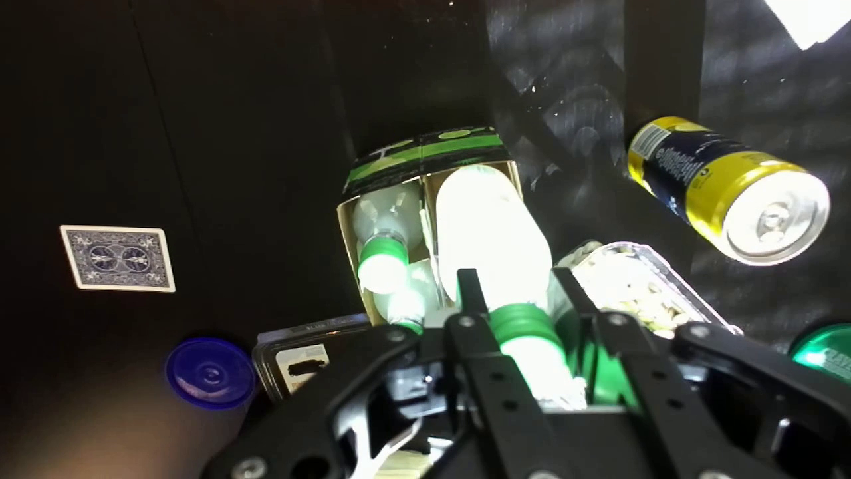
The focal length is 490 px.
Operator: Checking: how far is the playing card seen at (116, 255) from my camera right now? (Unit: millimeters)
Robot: about 436 mm
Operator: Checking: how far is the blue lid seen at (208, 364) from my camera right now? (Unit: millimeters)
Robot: about 483 mm
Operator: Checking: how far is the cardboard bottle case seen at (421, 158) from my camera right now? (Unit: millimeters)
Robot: about 323 mm
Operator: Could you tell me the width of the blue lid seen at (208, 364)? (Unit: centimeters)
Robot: about 9 cm
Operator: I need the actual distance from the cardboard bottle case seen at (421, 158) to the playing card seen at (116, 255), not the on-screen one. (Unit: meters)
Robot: about 0.30 m
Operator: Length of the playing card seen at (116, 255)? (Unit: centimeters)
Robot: about 9 cm
